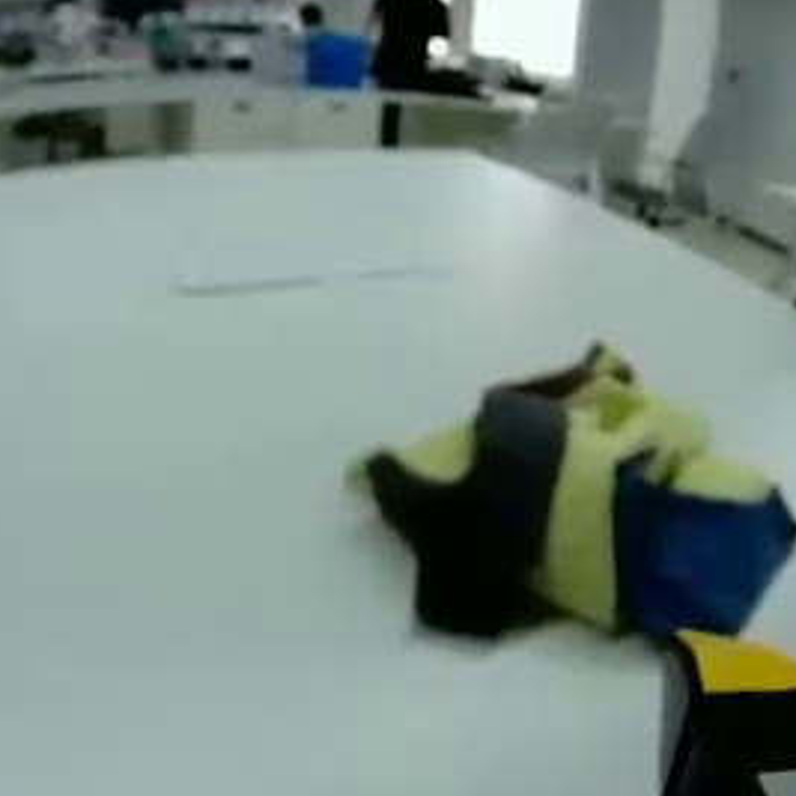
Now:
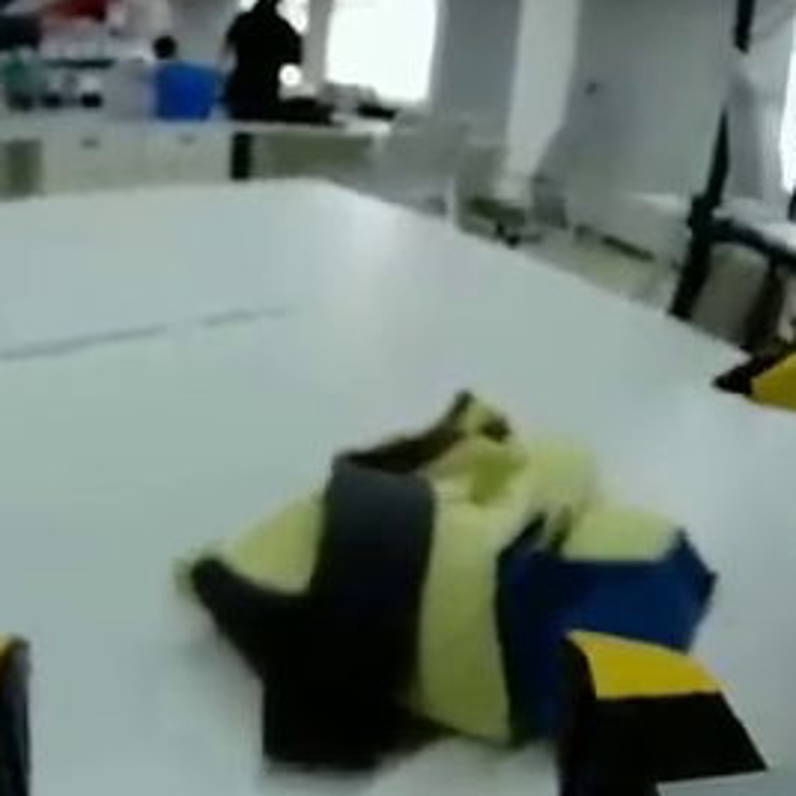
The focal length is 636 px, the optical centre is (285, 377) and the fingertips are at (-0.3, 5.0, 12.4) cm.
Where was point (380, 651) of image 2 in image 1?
[518, 537]
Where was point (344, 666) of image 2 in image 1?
[485, 554]
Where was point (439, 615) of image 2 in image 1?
[566, 516]
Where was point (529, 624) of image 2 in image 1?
[638, 538]
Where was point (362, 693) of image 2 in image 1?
[501, 571]
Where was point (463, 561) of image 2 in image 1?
[588, 474]
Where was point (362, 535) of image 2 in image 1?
[506, 449]
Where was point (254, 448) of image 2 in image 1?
[410, 382]
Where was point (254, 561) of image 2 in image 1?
[420, 459]
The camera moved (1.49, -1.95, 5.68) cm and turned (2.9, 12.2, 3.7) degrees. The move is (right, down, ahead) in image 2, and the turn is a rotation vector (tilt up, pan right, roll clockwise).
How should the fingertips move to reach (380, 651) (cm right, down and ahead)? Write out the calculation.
In image 1: (518, 537)
Lens distortion: too large to triangulate
Depth: about 20.5 cm
Right of the camera: about 3.3 cm
Down from the camera: about 9.5 cm
From the fingertips = (right, down, depth) - fingertips = (3.3, 9.5, 20.5) - (-0.3, 5.0, 12.4) = (3.6, 4.5, 8.1) cm
Between the fingers? no
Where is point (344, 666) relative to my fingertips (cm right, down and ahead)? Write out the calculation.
In image 1: (485, 554)
Lens distortion: too large to triangulate
Depth: about 20.3 cm
Right of the camera: about 2.0 cm
Down from the camera: about 10.0 cm
From the fingertips = (right, down, depth) - fingertips = (2.0, 10.0, 20.3) - (-0.3, 5.0, 12.4) = (2.3, 5.0, 7.9) cm
Between the fingers? no
